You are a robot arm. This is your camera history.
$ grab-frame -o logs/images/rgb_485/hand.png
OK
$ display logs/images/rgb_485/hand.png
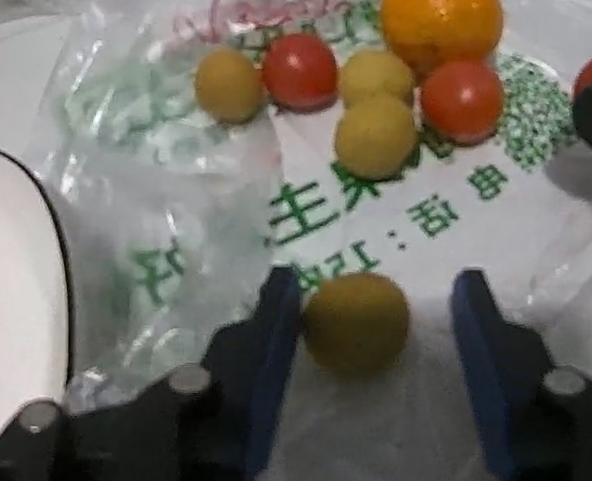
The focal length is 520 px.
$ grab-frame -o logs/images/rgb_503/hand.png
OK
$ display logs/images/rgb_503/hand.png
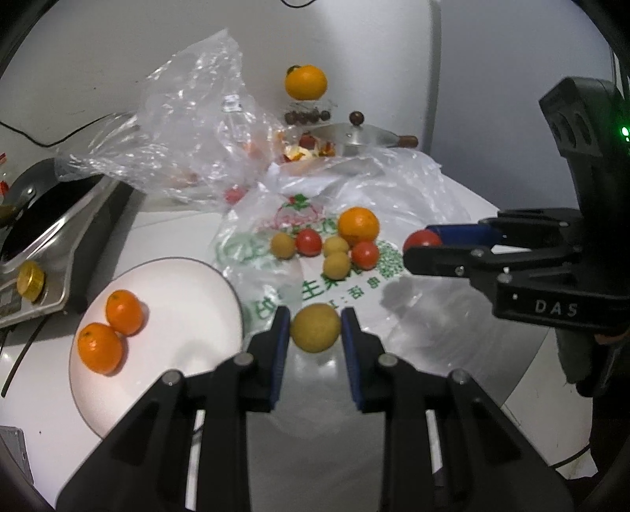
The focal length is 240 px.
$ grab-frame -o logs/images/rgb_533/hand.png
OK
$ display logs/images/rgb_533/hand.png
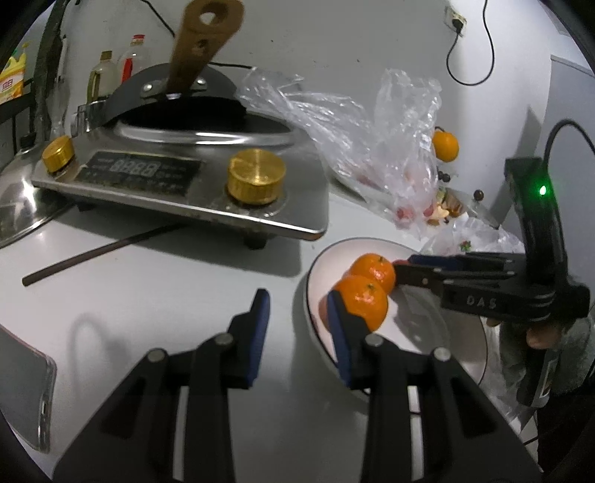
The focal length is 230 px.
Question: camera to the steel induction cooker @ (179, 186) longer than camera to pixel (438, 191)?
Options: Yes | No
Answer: No

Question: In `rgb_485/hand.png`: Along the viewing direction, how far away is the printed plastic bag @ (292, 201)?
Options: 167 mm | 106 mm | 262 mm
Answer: 167 mm

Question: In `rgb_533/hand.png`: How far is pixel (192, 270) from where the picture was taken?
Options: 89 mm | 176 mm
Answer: 176 mm

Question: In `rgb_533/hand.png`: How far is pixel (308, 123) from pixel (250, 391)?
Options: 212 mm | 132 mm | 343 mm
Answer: 343 mm

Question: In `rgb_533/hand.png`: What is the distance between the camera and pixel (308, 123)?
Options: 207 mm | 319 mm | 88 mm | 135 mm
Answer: 319 mm

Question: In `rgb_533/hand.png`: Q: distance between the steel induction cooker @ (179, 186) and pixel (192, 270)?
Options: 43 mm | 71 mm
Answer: 71 mm

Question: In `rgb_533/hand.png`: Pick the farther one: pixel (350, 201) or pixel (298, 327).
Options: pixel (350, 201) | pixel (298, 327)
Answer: pixel (350, 201)

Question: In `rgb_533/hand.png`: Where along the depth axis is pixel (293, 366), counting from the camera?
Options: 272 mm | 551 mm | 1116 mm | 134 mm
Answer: 134 mm

